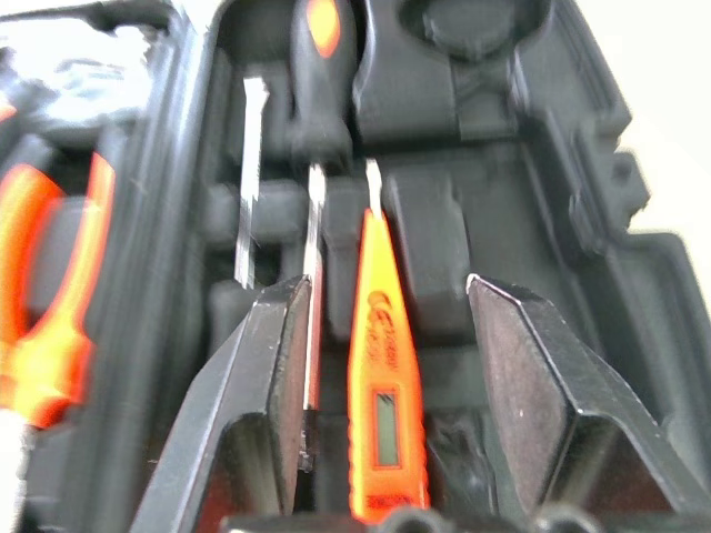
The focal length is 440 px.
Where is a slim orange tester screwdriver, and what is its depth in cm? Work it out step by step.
Pixel: (378, 379)
Edge pixels: (350, 343), (413, 342)
Span in the image = sqrt((413 - 350)^2 + (343 - 342)^2) = 63 px
Real span: about 1.7 cm
Distance = focal length * real span / span in the image = 440 * 1.7 / 63 = 11.9 cm
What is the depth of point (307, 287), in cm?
14.1
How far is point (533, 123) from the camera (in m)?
0.142
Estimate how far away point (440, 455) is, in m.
0.104
